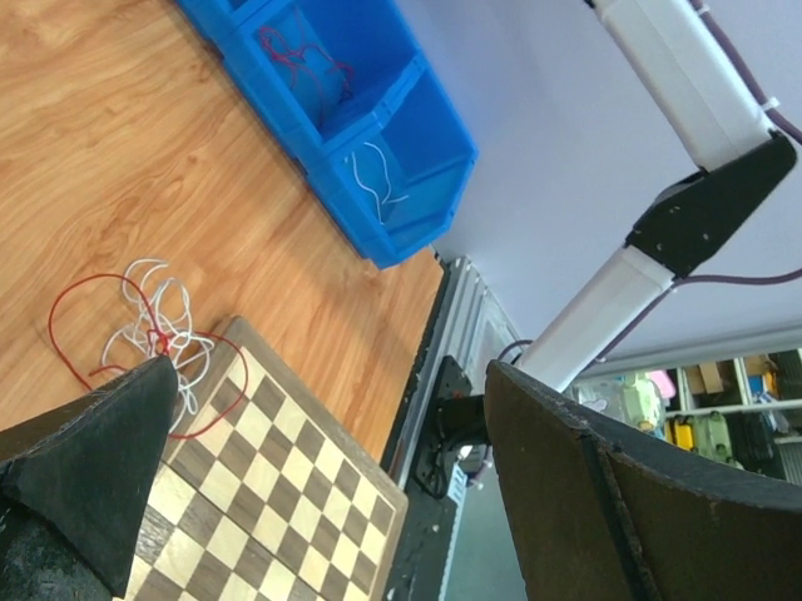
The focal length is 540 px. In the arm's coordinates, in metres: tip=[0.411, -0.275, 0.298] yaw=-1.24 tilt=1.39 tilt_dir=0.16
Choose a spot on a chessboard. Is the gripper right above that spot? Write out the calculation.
Chessboard: at (276, 512)
Where the gripper would land: (3, 466)
Error right in the image ≈ 0.209 m
Error up in the image ≈ -0.015 m
Image right, in the arm's axes = (cos(yaw), sin(yaw)) = (cos(-1.24), sin(-1.24)) = (0.325, -0.946)
Image up, in the arm's axes = (-sin(yaw), cos(yaw)) = (0.946, 0.325)
Move = error right × image right + error up × image up = 0.209 × (0.325, -0.946) + (-0.015) × (0.946, 0.325) = (0.054, -0.203) m
Goal = tip + move = (0.411, -0.275) + (0.054, -0.203) = (0.465, -0.478) m
Length of the move = √(0.054² + (-0.203)²) = 0.210 m
Lined up (within 0.02 m)? 0.210 ≥ 0.02, so no
